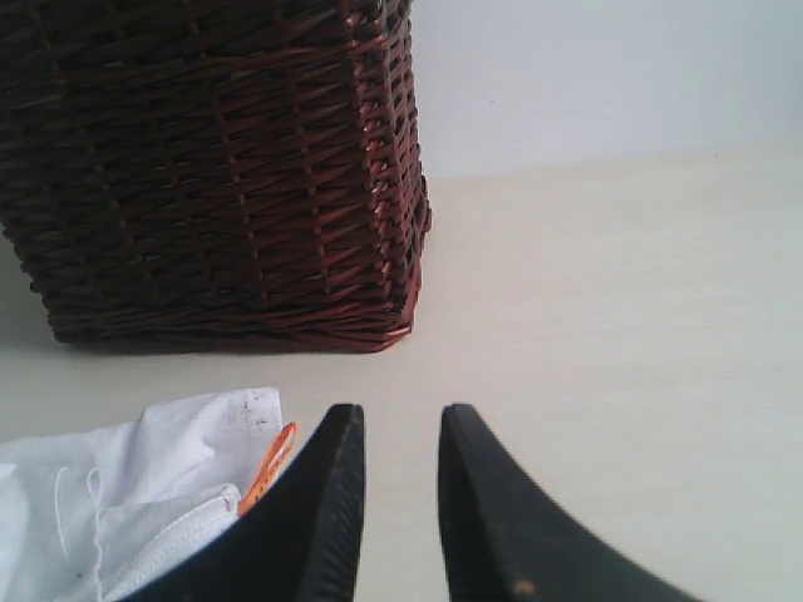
Q1. Side of the small orange tag with respect to the end effector: left or right?
A1. left

Q2. Side of the basket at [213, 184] with respect to the end effector: left or right?
A2. left

Q3. tcp to the small orange tag along the approach axis, how far
Answer in inches.
A3. 7.3 in

